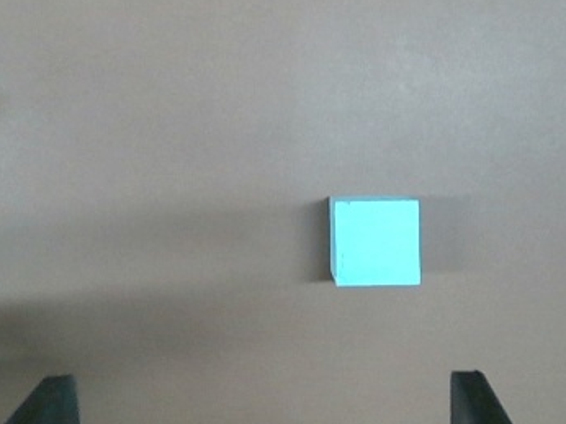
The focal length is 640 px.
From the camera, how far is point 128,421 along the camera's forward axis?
1.714 feet

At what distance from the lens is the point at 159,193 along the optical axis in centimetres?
50.4

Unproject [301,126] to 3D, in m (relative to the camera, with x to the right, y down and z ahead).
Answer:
(0.015, -0.067, 0.495)

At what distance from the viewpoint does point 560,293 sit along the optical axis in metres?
0.499

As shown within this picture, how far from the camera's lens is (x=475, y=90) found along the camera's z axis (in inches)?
19.16

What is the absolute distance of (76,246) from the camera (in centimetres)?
51.1

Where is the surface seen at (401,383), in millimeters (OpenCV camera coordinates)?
(94, 135, 511)

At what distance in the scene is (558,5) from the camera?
477 millimetres

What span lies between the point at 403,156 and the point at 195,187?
16.5 centimetres

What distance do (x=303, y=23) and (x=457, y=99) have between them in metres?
0.135

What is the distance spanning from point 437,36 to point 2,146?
35.5 centimetres

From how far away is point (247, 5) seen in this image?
1.600 ft

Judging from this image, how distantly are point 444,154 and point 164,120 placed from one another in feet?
0.728

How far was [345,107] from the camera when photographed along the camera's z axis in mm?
492

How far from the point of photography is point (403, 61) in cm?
48.7

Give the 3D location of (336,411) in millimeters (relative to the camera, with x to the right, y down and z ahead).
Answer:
(43, 156, 515)

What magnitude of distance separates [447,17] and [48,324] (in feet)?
1.307

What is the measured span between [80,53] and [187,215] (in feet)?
0.503
